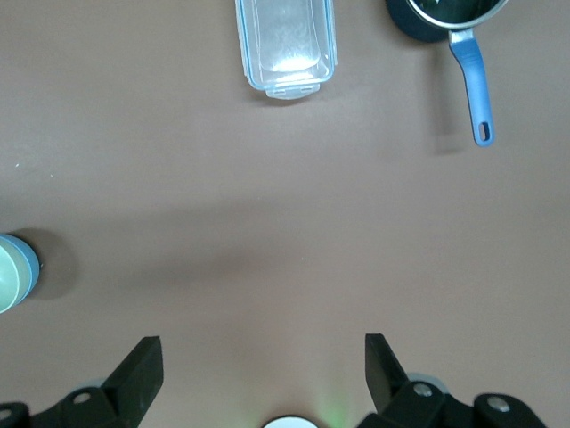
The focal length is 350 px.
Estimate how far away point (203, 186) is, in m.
0.61
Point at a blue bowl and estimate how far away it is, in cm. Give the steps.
Pixel: (32, 259)
Edge pixels: (20, 239), (20, 302)
Apparent span = 302 - 239 = 63 px
True span ≈ 10.5 cm
Depth = focal length * true span / apparent span = 350 * 10.5 / 63 = 58.3 cm
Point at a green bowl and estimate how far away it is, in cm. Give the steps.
Pixel: (7, 273)
Edge pixels: (20, 239), (20, 302)
Apparent span = 302 - 239 = 63 px
True span ≈ 10.5 cm
Depth = focal length * true span / apparent span = 350 * 10.5 / 63 = 58.3 cm
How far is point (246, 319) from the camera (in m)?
0.66
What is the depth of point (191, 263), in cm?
63.6
